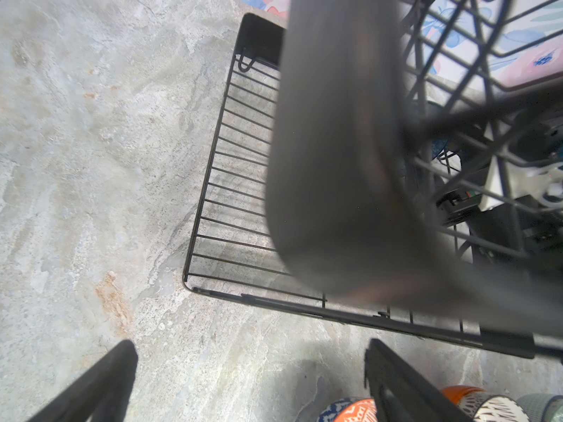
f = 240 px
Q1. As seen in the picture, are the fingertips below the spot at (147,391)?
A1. no

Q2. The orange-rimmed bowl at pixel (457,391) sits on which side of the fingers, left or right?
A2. right

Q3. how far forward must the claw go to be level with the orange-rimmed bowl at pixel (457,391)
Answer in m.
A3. 0.087

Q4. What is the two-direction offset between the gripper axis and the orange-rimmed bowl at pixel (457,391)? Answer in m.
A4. right 0.229, down 0.190

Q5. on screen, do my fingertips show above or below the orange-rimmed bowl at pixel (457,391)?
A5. above

